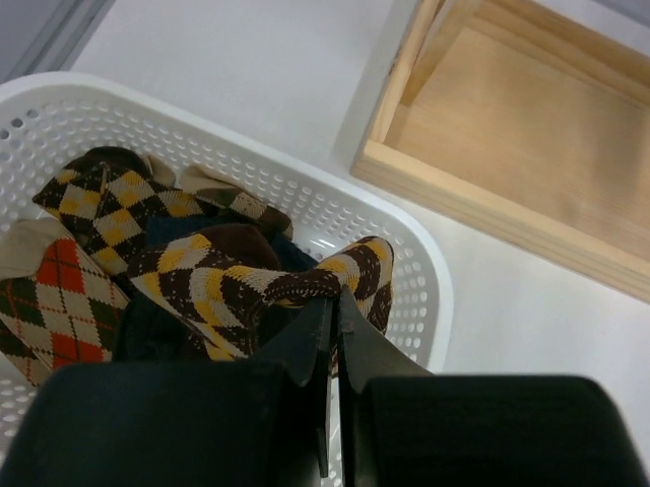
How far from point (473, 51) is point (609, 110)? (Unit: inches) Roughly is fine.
It's about 7 inches.

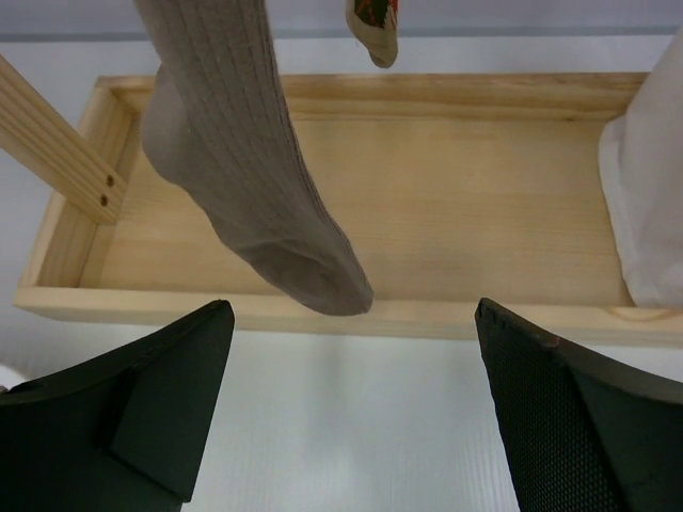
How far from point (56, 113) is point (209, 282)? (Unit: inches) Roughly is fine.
It's about 7 inches.

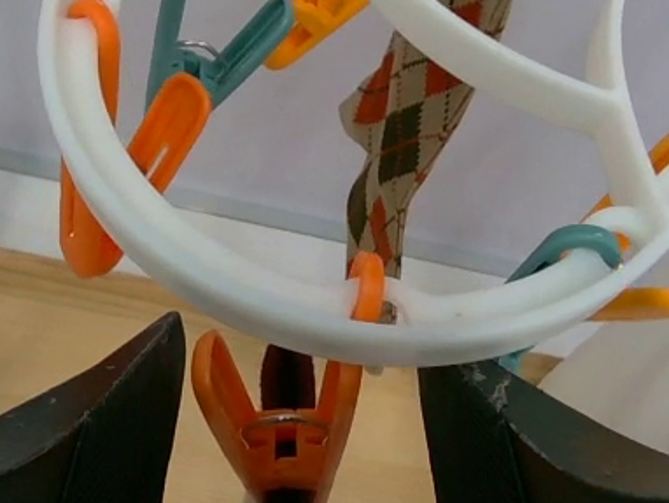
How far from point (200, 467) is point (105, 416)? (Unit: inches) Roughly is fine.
It's about 18 inches.

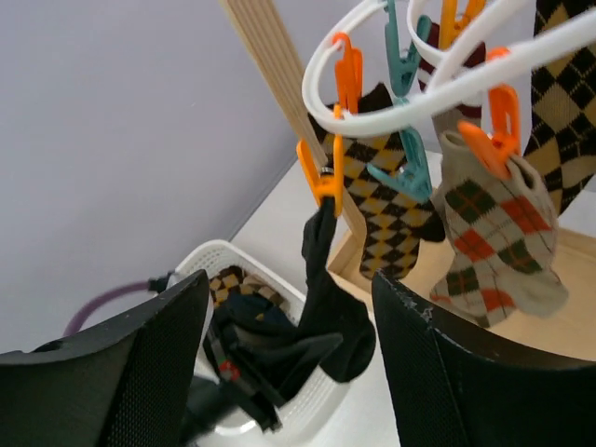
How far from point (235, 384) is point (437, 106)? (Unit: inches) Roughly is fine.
It's about 9 inches.

